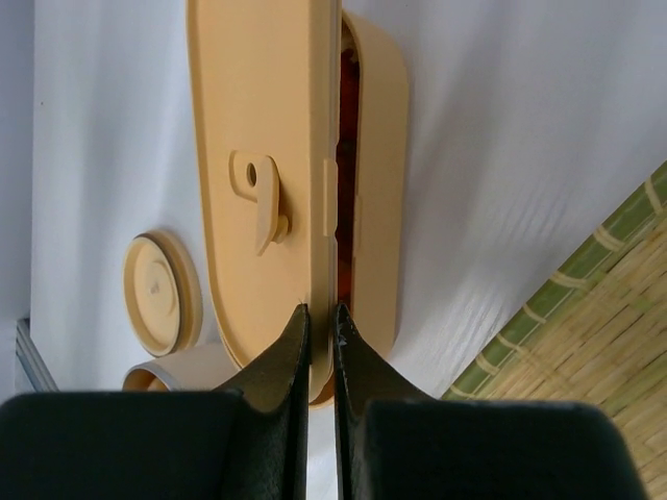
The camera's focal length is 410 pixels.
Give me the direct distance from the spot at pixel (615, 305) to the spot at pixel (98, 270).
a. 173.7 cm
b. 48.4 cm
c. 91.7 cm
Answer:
b
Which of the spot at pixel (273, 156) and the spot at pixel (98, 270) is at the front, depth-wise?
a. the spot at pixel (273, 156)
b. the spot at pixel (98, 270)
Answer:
a
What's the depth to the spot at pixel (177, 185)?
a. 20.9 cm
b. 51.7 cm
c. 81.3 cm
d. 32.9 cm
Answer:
d
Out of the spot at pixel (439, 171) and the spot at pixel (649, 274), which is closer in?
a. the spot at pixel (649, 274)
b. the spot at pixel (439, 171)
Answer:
a
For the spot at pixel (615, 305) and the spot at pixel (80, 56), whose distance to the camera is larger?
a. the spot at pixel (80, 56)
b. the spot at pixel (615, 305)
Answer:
a
